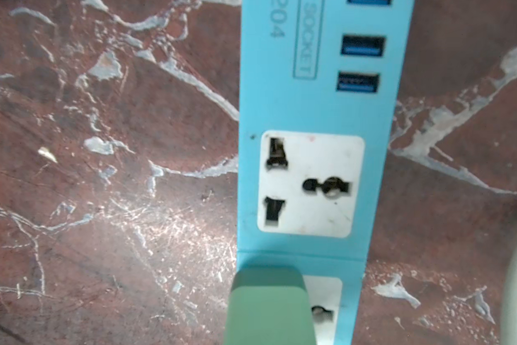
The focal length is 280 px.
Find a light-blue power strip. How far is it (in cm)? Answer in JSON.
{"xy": [325, 10], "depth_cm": 8.1}
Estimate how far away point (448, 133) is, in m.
0.118
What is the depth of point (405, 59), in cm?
11.0
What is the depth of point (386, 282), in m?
0.142
